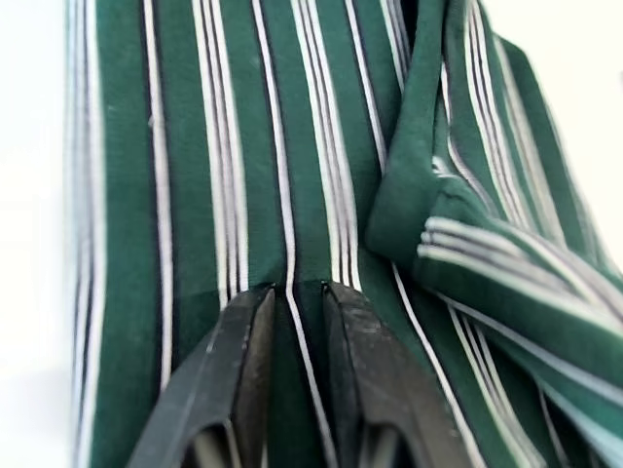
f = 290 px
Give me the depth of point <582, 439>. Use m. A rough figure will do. 0.08 m
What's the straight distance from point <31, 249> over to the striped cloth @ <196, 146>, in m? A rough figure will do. 0.05 m
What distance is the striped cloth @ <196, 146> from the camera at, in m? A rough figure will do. 0.09 m
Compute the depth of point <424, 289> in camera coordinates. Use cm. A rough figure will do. 10 cm
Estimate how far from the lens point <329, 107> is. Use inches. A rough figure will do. 4 in
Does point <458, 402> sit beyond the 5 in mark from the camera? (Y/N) N
